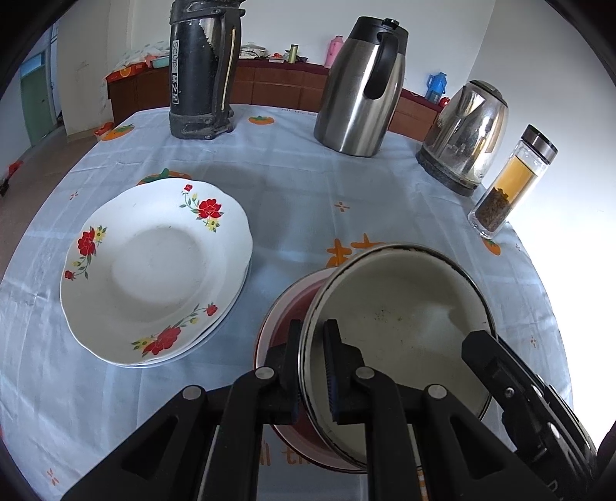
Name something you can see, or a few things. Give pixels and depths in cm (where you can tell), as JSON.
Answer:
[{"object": "cream enamel bowl", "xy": [404, 320], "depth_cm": 12.6}, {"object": "pink bowl", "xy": [285, 320]}, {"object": "wooden sideboard", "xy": [277, 85], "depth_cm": 150.0}, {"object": "electric kettle", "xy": [462, 139], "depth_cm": 34.5}, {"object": "steel carafe", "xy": [360, 85], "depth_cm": 28.1}, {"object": "glass tea bottle", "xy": [508, 185]}]

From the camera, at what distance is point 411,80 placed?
1.647m

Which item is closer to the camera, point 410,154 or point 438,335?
point 438,335

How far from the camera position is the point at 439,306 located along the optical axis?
120 millimetres

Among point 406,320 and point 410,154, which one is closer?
point 406,320

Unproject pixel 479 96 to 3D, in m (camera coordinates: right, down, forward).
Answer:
(0.309, -0.308, 0.263)

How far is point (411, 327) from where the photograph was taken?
4.94 inches

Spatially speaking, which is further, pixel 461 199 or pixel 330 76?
pixel 461 199

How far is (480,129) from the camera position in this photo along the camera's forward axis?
1.017 feet

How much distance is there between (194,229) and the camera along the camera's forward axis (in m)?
0.195

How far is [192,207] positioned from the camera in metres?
0.198

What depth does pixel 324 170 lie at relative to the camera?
329mm

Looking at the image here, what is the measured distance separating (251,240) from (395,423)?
0.492 ft

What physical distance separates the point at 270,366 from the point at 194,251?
0.469 feet

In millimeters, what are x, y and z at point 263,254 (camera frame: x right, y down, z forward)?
(-44, -11, 219)

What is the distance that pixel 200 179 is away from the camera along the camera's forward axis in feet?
0.880

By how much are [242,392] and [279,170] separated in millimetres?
297

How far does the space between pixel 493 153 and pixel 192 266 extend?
0.552 m
